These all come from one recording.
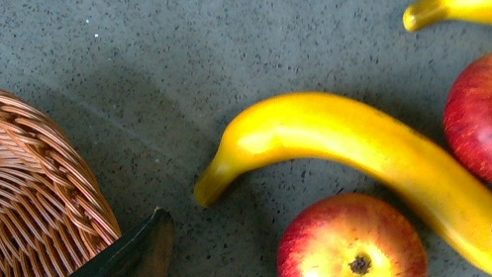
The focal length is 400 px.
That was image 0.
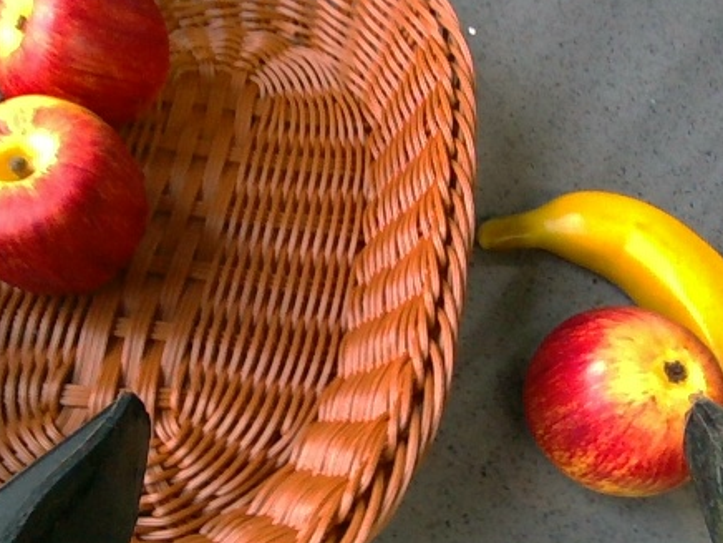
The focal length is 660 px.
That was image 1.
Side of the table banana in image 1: right.
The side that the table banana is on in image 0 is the right.
